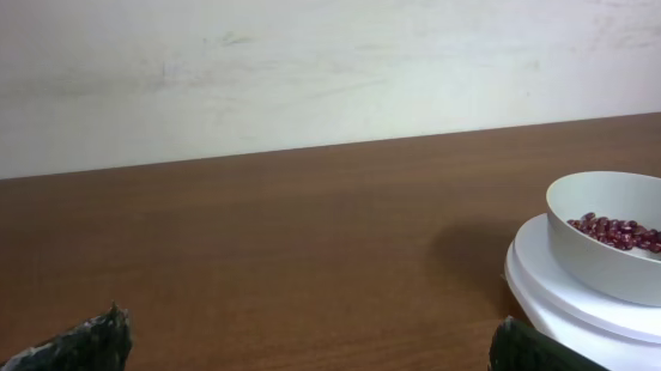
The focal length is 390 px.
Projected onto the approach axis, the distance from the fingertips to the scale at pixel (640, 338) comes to 11.3 cm.
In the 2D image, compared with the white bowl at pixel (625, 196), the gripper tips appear lower.
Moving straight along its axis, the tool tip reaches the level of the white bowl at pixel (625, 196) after 21.6 cm.
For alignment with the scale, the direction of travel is right.
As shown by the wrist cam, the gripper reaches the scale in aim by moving down.
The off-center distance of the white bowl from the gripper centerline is 25.5 cm to the right.
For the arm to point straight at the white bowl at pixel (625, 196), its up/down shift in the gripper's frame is 6.5 cm down.
